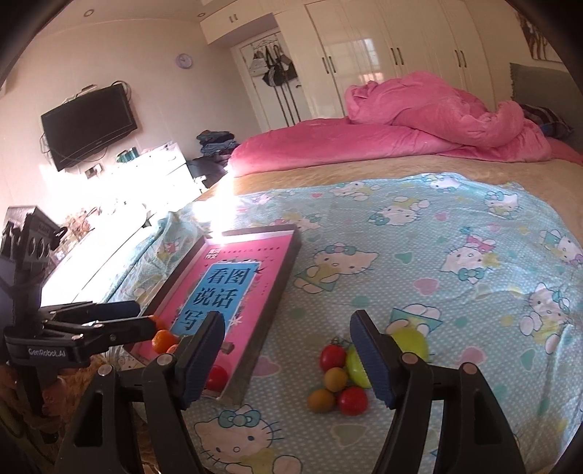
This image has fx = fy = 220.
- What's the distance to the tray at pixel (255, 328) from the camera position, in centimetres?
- approximately 24.2 centimetres
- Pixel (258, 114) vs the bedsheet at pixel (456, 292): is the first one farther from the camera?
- yep
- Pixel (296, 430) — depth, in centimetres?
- approximately 16.7 centimetres
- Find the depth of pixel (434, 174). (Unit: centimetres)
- approximately 41.9 centimetres
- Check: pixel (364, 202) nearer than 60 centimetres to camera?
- yep
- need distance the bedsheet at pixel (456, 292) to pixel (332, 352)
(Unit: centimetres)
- approximately 17.4 centimetres
